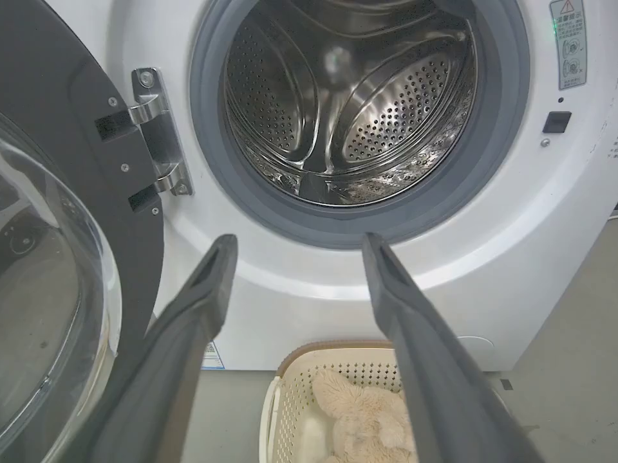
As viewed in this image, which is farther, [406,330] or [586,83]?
[586,83]

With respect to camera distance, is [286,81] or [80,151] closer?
[80,151]

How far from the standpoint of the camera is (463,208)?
380 millimetres

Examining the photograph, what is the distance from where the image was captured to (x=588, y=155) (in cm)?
31.1

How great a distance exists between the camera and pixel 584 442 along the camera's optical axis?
0.49 m

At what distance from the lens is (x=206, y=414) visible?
1.855 ft

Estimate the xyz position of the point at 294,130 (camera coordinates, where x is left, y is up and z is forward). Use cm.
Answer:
(3.5, 23.2, 71.0)

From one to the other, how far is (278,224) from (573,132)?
0.34 metres

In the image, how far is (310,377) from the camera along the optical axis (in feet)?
1.71

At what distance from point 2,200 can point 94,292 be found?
0.09 m

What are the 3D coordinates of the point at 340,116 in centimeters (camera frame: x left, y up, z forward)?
(-6.9, 25.6, 68.6)

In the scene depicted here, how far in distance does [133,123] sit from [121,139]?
26mm

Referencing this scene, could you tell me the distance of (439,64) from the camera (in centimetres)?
61.3

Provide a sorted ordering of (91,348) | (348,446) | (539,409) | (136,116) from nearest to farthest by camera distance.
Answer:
(91,348) < (136,116) < (348,446) < (539,409)

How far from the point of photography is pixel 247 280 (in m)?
0.44

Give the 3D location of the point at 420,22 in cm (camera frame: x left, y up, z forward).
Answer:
(-21.0, 39.5, 57.2)

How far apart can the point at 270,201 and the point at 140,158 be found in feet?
0.54

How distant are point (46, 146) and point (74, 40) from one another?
0.270 ft

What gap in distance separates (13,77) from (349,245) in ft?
1.18

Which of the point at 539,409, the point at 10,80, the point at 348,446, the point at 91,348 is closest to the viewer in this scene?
the point at 10,80

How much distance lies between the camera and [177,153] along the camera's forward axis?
1.136 feet

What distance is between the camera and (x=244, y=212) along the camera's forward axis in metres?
0.40

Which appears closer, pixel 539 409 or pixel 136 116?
pixel 136 116
